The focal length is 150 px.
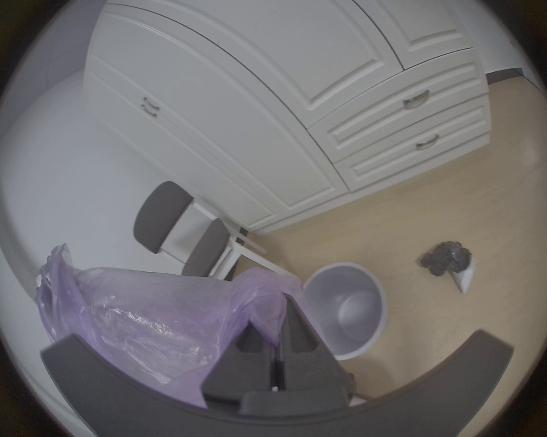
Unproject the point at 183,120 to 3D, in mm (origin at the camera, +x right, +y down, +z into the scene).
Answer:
(-395, -435, 513)

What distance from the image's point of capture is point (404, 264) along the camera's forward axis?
0.391m

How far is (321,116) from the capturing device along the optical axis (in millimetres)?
430

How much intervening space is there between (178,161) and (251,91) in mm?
564

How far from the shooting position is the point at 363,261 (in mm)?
517

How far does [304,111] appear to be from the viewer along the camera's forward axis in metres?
0.432

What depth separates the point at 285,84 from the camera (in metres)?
0.369

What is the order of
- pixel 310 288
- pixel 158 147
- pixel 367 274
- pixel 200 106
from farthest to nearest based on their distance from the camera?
pixel 158 147 → pixel 200 106 → pixel 310 288 → pixel 367 274

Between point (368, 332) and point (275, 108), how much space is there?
0.797m

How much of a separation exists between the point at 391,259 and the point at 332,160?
446mm

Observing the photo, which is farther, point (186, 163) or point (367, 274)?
point (186, 163)

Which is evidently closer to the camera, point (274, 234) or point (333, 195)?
point (333, 195)

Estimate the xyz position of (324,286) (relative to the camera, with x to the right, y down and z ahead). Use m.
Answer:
(0.153, 0.199, 0.398)

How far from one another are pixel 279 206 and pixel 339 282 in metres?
0.550

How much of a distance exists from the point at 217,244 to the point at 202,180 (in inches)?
19.15

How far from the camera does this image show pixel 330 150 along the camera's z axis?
0.522 m

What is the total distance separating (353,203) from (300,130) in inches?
18.04

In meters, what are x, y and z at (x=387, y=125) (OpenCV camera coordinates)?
(0.398, -0.326, 0.377)

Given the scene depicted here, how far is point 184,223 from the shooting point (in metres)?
1.010

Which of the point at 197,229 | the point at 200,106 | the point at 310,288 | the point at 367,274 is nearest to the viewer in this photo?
the point at 367,274

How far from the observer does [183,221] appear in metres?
1.007

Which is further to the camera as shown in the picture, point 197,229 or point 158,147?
point 197,229

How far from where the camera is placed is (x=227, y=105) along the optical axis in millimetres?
453
